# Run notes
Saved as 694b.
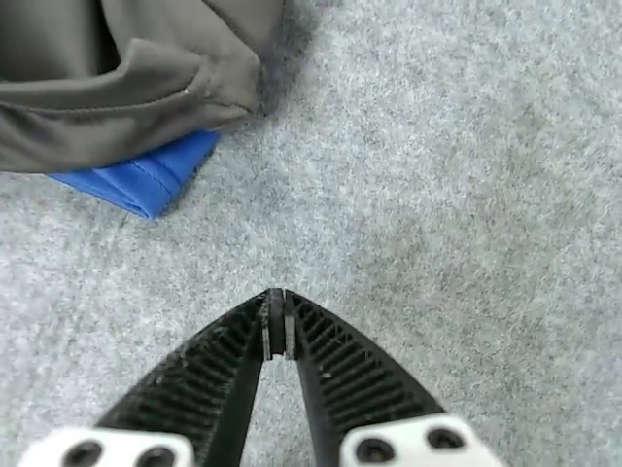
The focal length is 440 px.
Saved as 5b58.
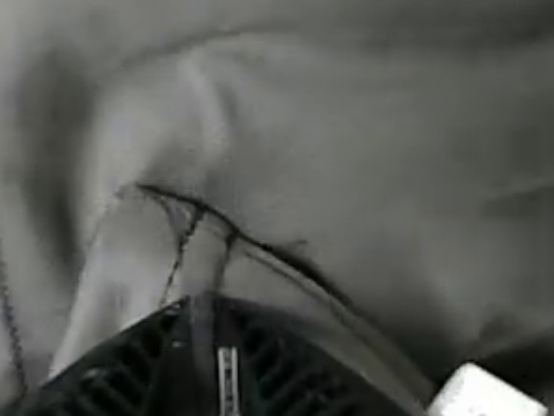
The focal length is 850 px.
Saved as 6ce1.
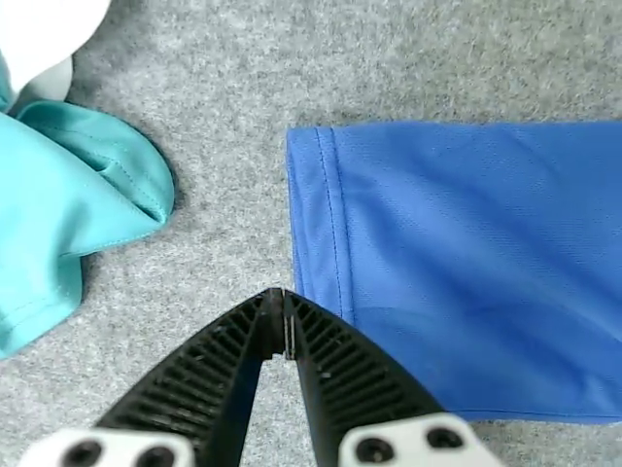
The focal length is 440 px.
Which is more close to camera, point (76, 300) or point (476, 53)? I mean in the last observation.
Of point (76, 300) and point (476, 53), the one in front from the camera's view is point (476, 53).

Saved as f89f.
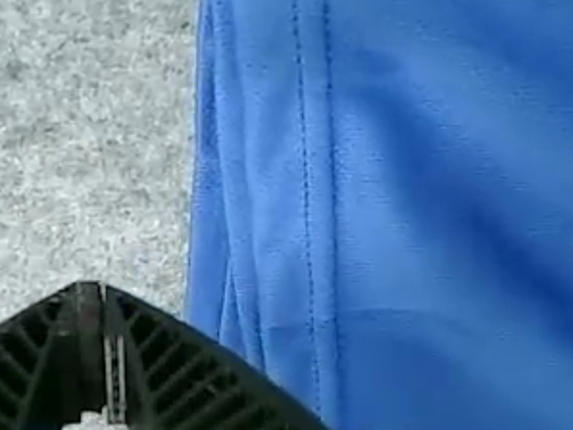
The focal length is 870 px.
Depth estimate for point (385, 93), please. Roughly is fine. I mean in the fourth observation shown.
Point (385, 93) is at a depth of 17cm.

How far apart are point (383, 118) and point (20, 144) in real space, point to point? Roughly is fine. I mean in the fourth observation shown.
The actual distance between point (383, 118) and point (20, 144) is close to 7cm.

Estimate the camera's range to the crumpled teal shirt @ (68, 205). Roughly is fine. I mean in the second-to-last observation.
Relative to the camera, the crumpled teal shirt @ (68, 205) sits at a depth of 16cm.

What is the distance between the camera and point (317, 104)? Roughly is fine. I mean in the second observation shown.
Along the camera's viewing axis, point (317, 104) is 13cm out.

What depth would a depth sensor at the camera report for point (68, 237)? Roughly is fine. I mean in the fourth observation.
The z-distance from the camera to point (68, 237) is 19cm.

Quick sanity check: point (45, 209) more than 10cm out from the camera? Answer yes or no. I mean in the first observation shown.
yes

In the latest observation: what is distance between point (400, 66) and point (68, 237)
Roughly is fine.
Point (68, 237) lies at a distance from point (400, 66) of about 8cm.

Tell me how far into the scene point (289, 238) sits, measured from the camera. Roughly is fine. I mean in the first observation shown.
Looking through the camera, point (289, 238) is about 19cm away.

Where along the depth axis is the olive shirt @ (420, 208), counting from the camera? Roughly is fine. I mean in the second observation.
The picture puts the olive shirt @ (420, 208) at a depth of 14cm.

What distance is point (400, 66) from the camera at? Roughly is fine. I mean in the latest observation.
Point (400, 66) is at a depth of 17cm.

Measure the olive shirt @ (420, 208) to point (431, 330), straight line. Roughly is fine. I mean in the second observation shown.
The estimated distance from point (431, 330) to the olive shirt @ (420, 208) is 2cm.

